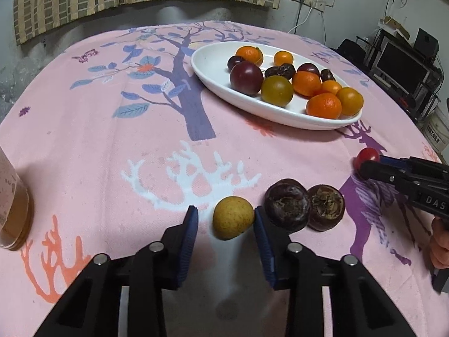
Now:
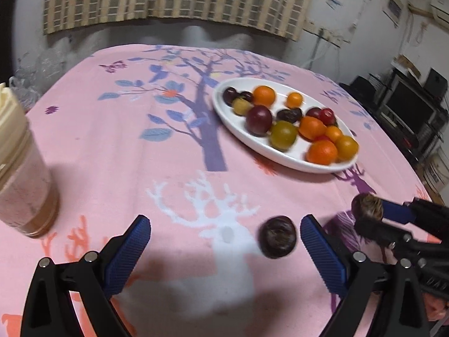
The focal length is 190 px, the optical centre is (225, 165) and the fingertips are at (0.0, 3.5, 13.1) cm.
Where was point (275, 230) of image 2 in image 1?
[283, 200]
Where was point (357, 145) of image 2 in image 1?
[361, 97]
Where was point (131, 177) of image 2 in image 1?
[103, 160]
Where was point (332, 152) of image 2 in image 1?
[336, 104]
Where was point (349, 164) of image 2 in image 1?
[355, 118]
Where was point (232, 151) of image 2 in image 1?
[219, 115]
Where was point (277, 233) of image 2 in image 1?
[286, 202]
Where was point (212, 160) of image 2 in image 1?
[197, 128]
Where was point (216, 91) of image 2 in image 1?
[195, 56]
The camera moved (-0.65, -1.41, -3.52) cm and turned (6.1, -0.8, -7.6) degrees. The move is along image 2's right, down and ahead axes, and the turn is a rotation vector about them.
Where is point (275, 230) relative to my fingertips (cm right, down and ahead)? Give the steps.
Match in image 1: (283, 200)
Lens distortion: small
With the camera's turn undone = (283, 200) rotated by (-6.1, 0.8, 7.6) degrees = (281, 229)
Shift in x = 281 - 275 = 6 px, too small to triangulate
Estimated depth ≈ 15.1 cm
Right of the camera ≈ 4.3 cm
Down from the camera ≈ 5.6 cm
From the fingertips = (right, down, depth) - fingertips = (4.3, 5.6, 15.1) - (0.0, 3.5, 13.1) = (4.3, 2.1, 2.0) cm
Between the fingers? no
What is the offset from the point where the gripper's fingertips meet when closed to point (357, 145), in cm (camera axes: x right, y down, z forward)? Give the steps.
Match in image 1: (361, 97)
Lens distortion: too large to triangulate
Estimated depth ≈ 22.7 cm
Right of the camera ≈ 19.2 cm
Down from the camera ≈ -2.9 cm
From the fingertips = (right, down, depth) - fingertips = (19.2, -2.9, 22.7) - (0.0, 3.5, 13.1) = (19.2, -6.4, 9.6) cm
Between the fingers? no
